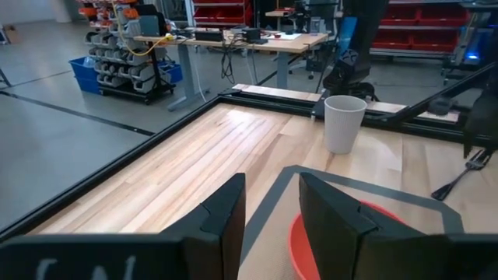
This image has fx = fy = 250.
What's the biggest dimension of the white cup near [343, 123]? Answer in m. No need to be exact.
About 0.13m
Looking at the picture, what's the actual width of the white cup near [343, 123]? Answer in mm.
About 70mm
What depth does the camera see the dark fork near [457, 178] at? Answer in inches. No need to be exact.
About 18in
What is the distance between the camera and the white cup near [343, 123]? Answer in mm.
About 505mm
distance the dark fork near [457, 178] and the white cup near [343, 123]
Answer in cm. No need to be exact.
About 23cm
